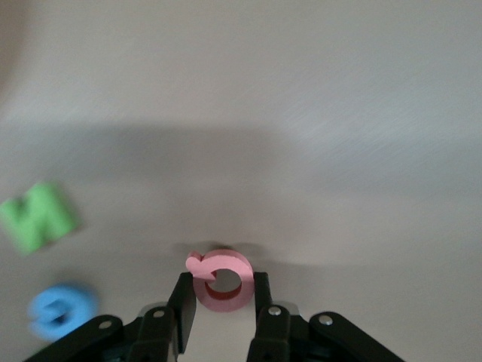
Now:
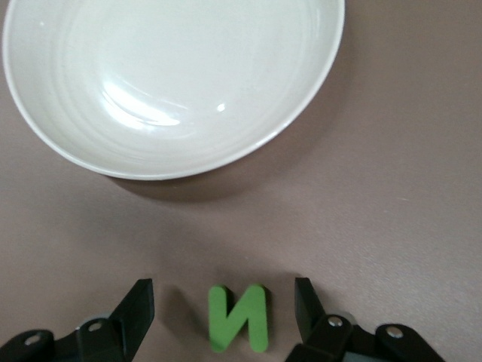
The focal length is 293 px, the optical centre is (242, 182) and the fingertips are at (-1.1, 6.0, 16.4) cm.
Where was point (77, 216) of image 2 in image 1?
out of view
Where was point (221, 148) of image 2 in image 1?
out of view
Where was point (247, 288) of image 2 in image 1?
[32, 189]
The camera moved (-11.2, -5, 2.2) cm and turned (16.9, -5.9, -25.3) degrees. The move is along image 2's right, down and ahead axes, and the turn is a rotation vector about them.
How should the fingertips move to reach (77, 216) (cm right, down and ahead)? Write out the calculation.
In image 1: out of view, so can't triangulate
Estimated depth ≈ 17.8 cm
Right of the camera = (x - centre x) × depth / focal length = (77 - 242) × 17.8 / 293 = -10.0 cm
Down from the camera = (y - centre y) × depth / focal length = (216 - 182) × 17.8 / 293 = 2.1 cm
From the fingertips = (right, down, depth) - fingertips = (-10.0, 2.1, 17.8) - (-1.1, 6.0, 16.4) = (-8.9, -3.9, 1.4) cm
Is that point where the fingertips would close? no
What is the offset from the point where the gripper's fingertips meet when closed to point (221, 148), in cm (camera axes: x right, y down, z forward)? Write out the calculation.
In image 1: out of view, so can't triangulate
Estimated depth ≈ 15.7 cm
Right of the camera = (x - centre x) × depth / focal length = (221 - 242) × 15.7 / 293 = -1.1 cm
Down from the camera = (y - centre y) × depth / focal length = (148 - 182) × 15.7 / 293 = -1.8 cm
From the fingertips = (right, down, depth) - fingertips = (-1.1, -1.8, 15.7) - (-1.1, 6.0, 16.4) = (0.0, -7.8, -0.7) cm
Is that point where the fingertips would close? no
